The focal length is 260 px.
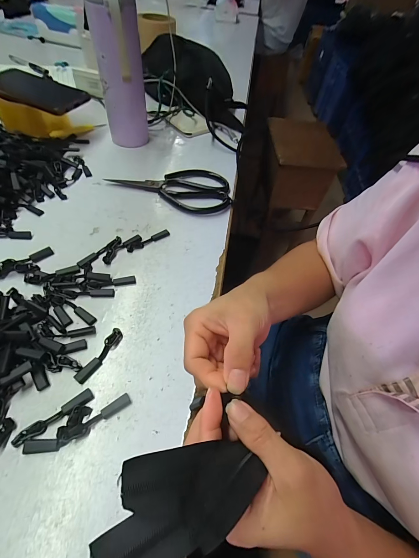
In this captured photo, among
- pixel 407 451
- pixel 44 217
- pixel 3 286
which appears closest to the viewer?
pixel 407 451

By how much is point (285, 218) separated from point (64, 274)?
3.645ft

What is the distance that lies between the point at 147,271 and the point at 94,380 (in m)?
0.127

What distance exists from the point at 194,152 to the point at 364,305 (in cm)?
38.6

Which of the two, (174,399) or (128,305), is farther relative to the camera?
(128,305)

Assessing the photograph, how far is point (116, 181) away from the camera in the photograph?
0.384 meters

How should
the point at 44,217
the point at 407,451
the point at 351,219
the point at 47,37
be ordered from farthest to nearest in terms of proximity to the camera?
1. the point at 47,37
2. the point at 44,217
3. the point at 351,219
4. the point at 407,451

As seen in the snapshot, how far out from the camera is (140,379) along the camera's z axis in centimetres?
23.3

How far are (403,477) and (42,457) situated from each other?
265 millimetres

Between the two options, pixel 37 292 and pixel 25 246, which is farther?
pixel 25 246

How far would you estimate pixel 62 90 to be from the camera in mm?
415

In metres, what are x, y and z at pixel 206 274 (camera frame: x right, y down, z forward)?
(-0.004, -0.006, 0.309)

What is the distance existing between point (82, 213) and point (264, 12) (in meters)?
2.021

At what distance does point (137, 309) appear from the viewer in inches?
10.73

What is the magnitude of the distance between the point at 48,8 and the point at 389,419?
1053 mm

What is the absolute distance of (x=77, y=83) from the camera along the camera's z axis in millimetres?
531

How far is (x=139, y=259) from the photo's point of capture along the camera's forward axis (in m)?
0.313

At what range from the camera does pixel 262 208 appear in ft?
4.585

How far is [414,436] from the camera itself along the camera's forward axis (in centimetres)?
19.0

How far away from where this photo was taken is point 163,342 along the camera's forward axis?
255 millimetres

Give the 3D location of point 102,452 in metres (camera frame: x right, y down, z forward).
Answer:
(-0.082, 0.134, 0.200)

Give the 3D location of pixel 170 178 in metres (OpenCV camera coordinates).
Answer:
(-0.060, -0.155, 0.396)

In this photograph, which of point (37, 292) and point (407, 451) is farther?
point (37, 292)
